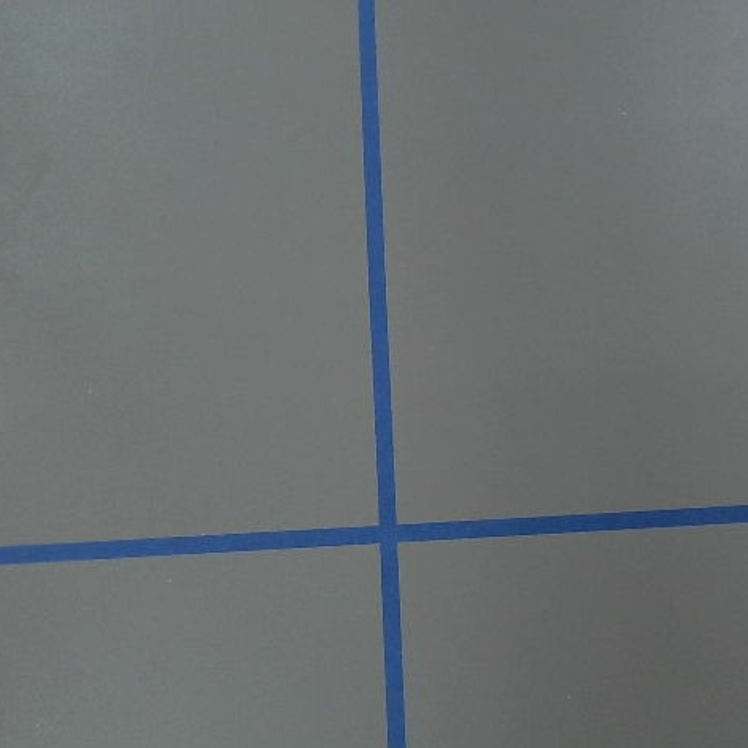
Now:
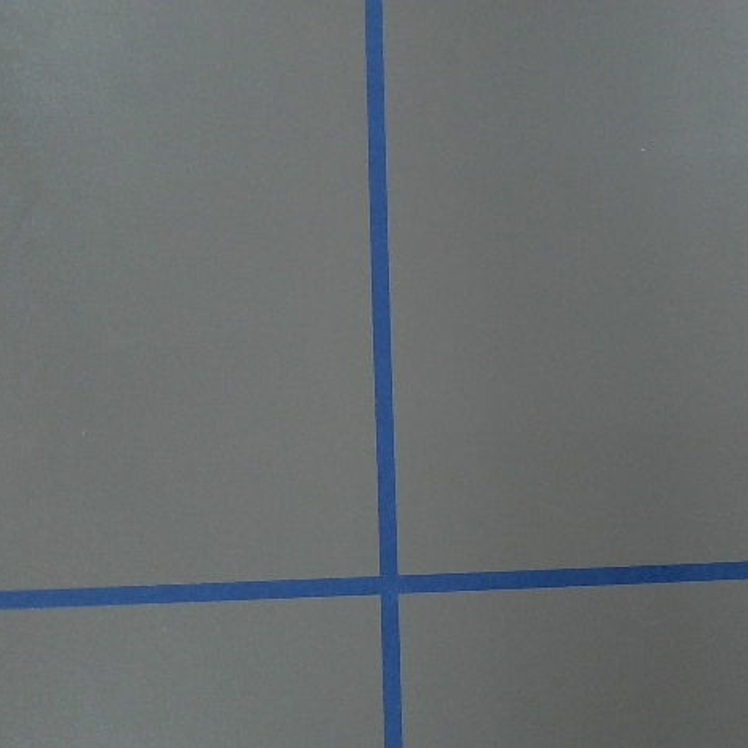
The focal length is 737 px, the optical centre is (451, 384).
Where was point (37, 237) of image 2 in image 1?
[46, 205]
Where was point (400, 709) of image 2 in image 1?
[401, 656]
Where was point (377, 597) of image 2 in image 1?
[376, 546]
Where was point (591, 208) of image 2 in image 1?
[576, 169]
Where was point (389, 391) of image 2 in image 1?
[386, 346]
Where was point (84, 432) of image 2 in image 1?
[91, 390]
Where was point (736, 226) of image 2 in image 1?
[715, 184]
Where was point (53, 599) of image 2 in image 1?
[60, 553]
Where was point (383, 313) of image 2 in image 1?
[379, 272]
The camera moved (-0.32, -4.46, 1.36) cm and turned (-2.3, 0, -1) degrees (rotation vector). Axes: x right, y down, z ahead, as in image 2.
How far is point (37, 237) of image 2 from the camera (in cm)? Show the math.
Match in image 1: (46, 205)
Lens distortion: small
Corrected for the turn = (46, 205) rotated by (2.3, 0, 1) degrees = (45, 166)
Disparity in y = 166 - 237 = -71 px
Pixels from centre = 166 - 384 = -218 px
Depth = (focal length * move down - pixels from centre * move ahead) / disparity = (737 * (-4.46) - (-218) * 1.36) / (-71) = (-3287.02 - (-296.48)) / (-71) = -2990.54 / (-71) = 42.1 cm
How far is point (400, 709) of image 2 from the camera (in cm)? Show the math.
Match in image 1: (401, 656)
Lens distortion: small
Corrected for the turn = (401, 656) rotated by (2.3, 0, 1) degrees = (397, 622)
Disparity in y = 622 - 709 = -87 px
Pixels from centre = 622 - 384 = 238 px
Depth = (focal length * move down - pixels from centre * move ahead) / disparity = (737 * (-4.46) - 238 * 1.36) / (-87) = (-3287.02 - 323.68) / (-87) = -3610.7 / (-87) = 41.5 cm
